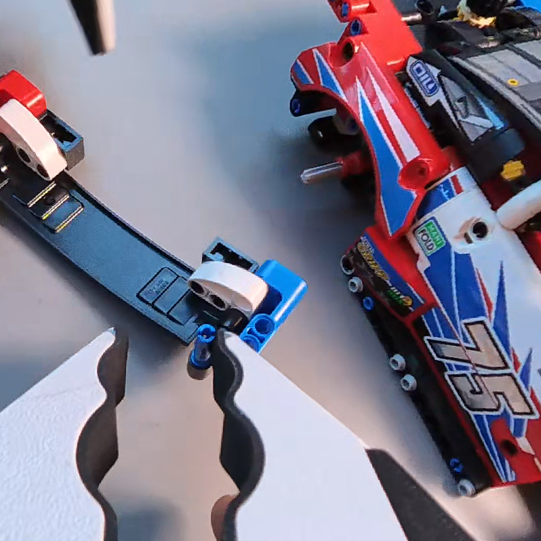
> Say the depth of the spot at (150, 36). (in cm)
24.0
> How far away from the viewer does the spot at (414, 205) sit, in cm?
19.0
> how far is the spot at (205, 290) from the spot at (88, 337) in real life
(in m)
0.042
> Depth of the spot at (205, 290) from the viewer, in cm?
16.4
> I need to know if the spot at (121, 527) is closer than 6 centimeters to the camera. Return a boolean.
false
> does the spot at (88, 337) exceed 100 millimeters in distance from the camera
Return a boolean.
true
